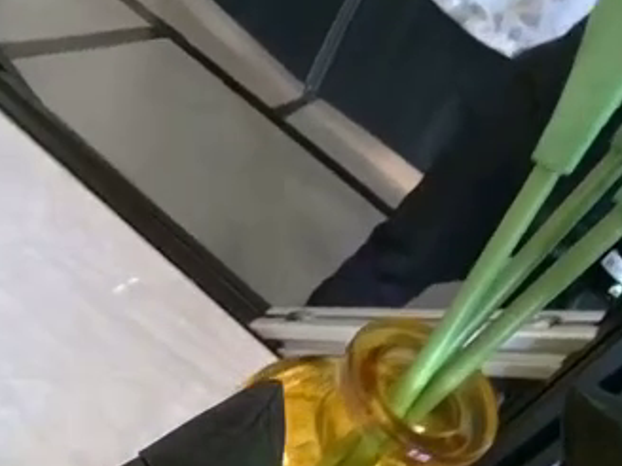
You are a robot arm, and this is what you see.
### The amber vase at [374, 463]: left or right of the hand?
Left.

